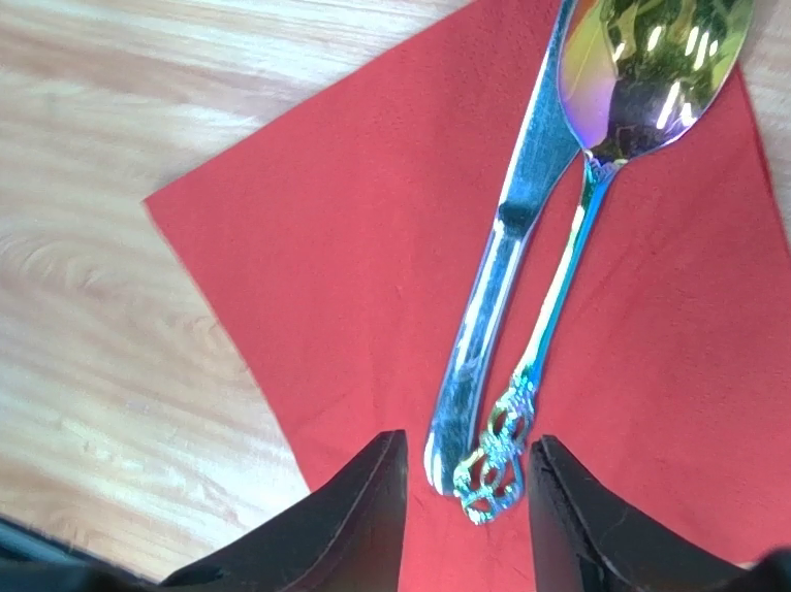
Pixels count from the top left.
Q: Relative to the red paper napkin @ (325, 225), is the silver knife @ (545, 151) on the left or the right in the image?
A: right
Q: The spoon @ (652, 50) to the right of the gripper? Return a boolean.
A: true
Q: Which way in the image, up or down, should the robot move the spoon @ (652, 50) to put it at the red paper napkin @ (325, 225)?
A: down
Q: After the gripper moves 200 mm in its pointing direction, are the fingertips beyond the point level with the silver knife @ (545, 151)? Return a boolean.
A: true
Q: In the direction the gripper is pointing, would moving 42 mm leave the fingertips short of the spoon @ (652, 50)? Return a boolean.
A: true
Q: For moving the silver knife @ (545, 151) to the spoon @ (652, 50), state the direction in the image: up or down.
A: up
